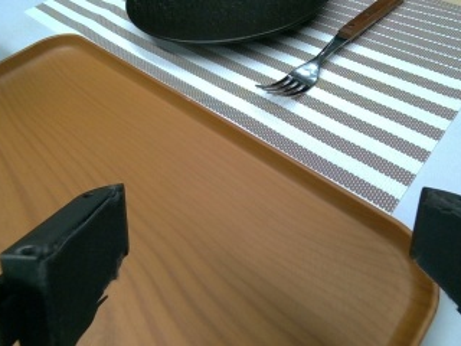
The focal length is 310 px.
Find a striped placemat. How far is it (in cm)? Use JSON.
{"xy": [362, 129], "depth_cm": 21.8}
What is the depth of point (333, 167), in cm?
20.2
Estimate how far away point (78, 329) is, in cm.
6.7
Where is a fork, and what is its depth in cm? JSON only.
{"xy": [300, 80], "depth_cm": 25.1}
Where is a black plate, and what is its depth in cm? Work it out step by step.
Position in the image: (180, 20)
Opposite edges: (131, 21), (304, 21)
Size in pixels = 304 - 131 = 173 px
Actual size ~ 15.7 cm
Depth = focal length * actual size / size in pixels = 310 * 15.7 / 173 = 28.1 cm
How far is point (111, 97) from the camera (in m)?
0.258
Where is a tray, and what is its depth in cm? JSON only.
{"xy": [268, 263], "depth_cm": 16.6}
